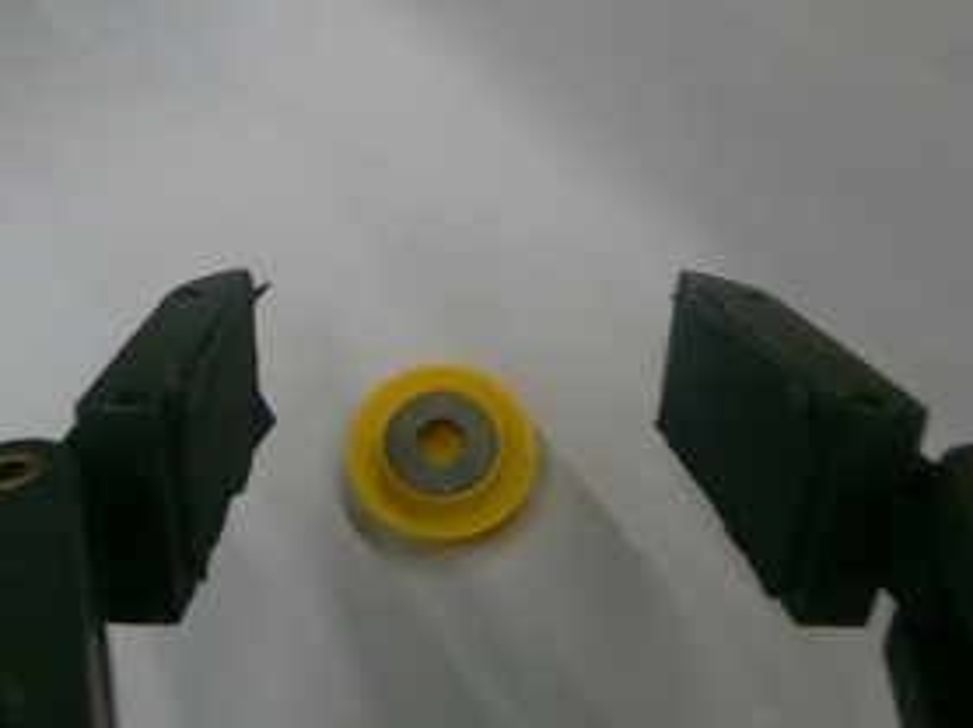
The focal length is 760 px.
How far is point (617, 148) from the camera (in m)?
0.162
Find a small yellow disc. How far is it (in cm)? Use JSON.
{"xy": [446, 491], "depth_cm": 11.8}
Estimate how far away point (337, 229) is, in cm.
15.4
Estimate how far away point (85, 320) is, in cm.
14.5
